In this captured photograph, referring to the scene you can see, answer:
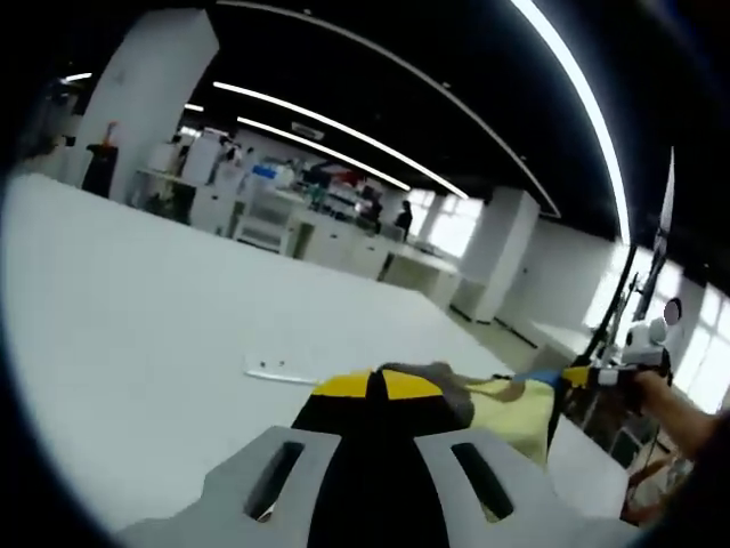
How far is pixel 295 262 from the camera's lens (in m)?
0.84

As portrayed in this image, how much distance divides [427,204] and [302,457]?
606.8cm

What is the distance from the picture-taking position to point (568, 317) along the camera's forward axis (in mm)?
3271

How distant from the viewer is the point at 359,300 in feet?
2.43

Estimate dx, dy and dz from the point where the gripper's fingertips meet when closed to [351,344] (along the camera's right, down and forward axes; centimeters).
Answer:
(-4.6, 10.7, 36.3)

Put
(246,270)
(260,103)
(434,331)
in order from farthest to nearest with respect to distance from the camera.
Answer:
(260,103) → (434,331) → (246,270)

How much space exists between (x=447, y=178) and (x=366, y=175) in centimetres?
193.2

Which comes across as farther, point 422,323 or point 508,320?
point 508,320

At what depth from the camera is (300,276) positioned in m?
0.73

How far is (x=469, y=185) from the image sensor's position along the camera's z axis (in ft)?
16.32

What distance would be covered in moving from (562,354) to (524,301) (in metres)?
3.07

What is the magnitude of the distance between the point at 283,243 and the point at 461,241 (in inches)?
162.60

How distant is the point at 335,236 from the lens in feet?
7.51

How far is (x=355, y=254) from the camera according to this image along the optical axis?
2405 millimetres

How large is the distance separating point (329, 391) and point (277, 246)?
7.122 feet

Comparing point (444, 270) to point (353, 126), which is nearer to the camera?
point (444, 270)

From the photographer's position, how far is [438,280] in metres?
2.96

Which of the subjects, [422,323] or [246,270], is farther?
[422,323]

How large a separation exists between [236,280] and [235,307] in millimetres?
131

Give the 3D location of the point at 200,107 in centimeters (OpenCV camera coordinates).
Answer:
(-389.8, -357.8, 339.8)

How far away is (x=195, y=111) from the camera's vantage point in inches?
132.74

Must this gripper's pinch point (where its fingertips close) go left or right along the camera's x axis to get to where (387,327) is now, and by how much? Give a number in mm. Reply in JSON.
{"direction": "right", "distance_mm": 35}

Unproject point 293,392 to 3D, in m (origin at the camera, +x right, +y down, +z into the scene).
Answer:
(-0.114, 0.172, 0.294)

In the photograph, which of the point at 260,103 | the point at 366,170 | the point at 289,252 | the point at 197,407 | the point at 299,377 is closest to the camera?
the point at 197,407

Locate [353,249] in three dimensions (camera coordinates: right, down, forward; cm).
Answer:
(-22.0, -19.2, 238.8)

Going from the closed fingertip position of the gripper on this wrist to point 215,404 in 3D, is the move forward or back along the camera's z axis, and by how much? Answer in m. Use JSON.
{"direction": "forward", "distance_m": 0.081}

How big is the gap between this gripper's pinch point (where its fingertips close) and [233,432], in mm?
208
